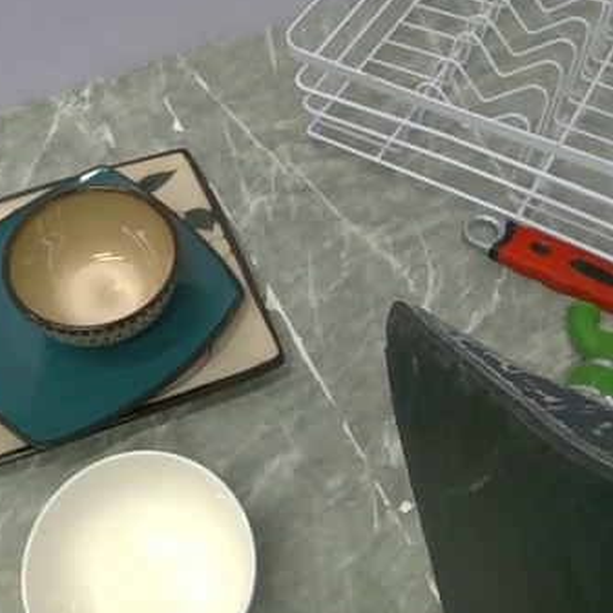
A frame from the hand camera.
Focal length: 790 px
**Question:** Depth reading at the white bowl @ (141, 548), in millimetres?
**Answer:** approx. 434mm

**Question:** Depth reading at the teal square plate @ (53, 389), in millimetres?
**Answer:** approx. 492mm

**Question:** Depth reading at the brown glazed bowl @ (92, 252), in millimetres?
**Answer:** approx. 533mm

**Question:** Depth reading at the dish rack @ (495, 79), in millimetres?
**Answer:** approx. 678mm

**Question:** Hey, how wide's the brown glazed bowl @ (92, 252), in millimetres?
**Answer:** approx. 109mm

